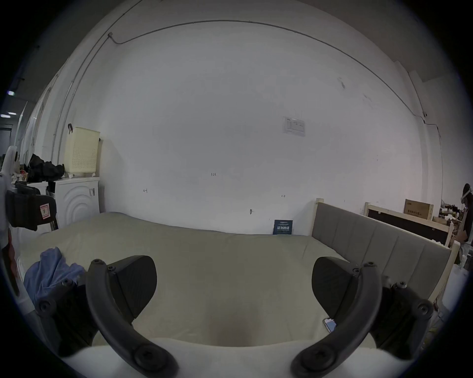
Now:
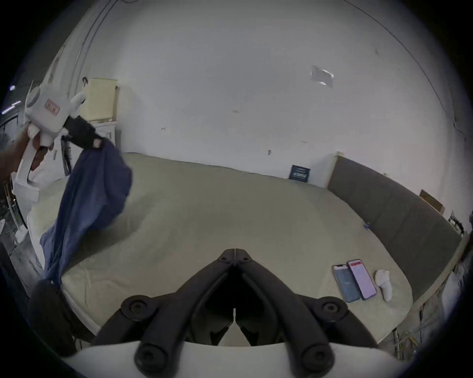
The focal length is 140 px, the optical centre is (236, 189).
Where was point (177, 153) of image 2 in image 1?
[160, 217]
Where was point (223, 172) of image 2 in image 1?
[208, 237]
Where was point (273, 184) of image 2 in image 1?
[258, 244]
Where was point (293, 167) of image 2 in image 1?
[276, 221]
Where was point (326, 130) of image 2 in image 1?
[303, 180]
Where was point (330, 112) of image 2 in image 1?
[306, 161]
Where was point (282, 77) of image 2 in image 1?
[257, 134]
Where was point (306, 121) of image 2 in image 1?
[283, 175]
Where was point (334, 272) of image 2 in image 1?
[325, 324]
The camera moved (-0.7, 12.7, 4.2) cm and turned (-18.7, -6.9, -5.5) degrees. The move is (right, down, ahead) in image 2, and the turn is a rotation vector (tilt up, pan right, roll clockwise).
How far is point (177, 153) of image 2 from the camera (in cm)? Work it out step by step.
Match in image 1: (160, 217)
Lens distortion: too large to triangulate
Depth by eye: about 117.9 cm
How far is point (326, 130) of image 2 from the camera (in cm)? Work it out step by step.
Match in image 1: (303, 180)
Lens distortion: too large to triangulate
Depth by eye: about 96.7 cm
